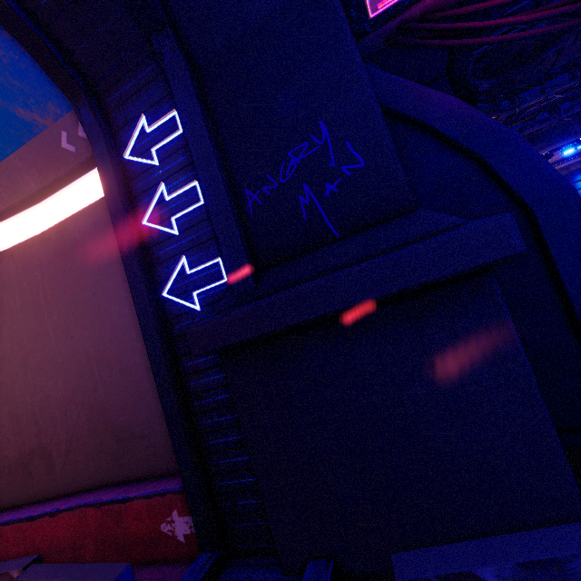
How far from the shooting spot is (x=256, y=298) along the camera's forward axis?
4406 millimetres

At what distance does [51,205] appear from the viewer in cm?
752

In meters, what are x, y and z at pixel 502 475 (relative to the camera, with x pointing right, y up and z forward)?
(2.43, -2.12, 3.33)

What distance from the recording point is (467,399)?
3.44m

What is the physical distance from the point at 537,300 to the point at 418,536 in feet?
15.3

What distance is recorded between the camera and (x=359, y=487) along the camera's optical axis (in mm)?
3898

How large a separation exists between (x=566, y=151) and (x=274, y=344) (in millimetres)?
9390

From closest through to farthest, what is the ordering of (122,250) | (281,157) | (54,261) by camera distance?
1. (281,157)
2. (122,250)
3. (54,261)

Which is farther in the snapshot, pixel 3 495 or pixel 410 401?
pixel 3 495

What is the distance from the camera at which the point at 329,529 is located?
405 cm

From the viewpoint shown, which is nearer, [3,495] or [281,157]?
[281,157]

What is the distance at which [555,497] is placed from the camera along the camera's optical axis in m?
3.17

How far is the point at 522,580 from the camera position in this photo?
2.60m

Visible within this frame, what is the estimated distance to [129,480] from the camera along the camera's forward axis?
648 cm

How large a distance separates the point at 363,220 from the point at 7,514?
10537 mm

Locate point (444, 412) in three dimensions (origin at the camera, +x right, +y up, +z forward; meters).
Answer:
(1.87, -1.48, 3.53)

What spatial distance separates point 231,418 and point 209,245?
302 cm

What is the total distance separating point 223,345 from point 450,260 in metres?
3.16

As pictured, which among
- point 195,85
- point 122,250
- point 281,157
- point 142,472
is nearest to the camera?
point 281,157

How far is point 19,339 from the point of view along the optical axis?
24.2 ft

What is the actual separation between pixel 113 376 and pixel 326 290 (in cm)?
570

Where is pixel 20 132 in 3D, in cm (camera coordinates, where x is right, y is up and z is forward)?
(-594, 348, 639)

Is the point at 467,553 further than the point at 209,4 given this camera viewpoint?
No
